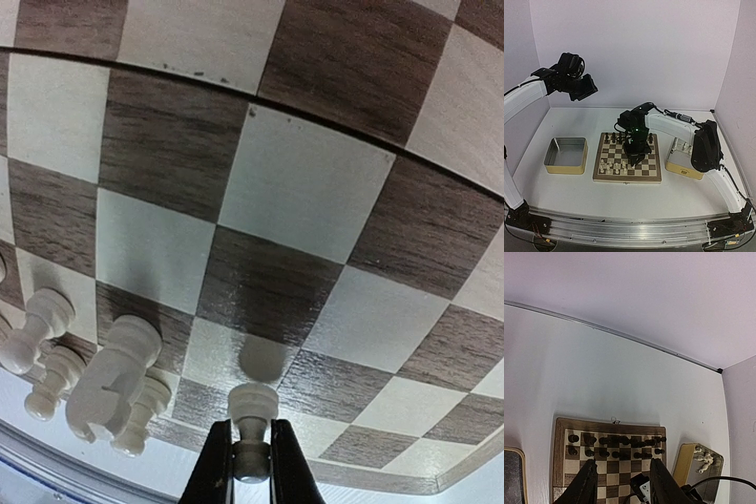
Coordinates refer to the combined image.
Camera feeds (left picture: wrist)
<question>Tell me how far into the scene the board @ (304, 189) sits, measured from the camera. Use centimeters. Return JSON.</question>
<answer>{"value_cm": 7.4}</answer>
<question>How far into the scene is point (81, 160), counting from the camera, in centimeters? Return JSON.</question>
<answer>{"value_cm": 7.8}</answer>
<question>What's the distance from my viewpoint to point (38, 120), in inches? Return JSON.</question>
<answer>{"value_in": 2.9}</answer>
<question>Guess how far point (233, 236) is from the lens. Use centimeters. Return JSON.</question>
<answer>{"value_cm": 8.2}</answer>
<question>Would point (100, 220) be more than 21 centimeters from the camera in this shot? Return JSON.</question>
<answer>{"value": false}</answer>
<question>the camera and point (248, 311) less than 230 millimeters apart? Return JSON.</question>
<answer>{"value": true}</answer>
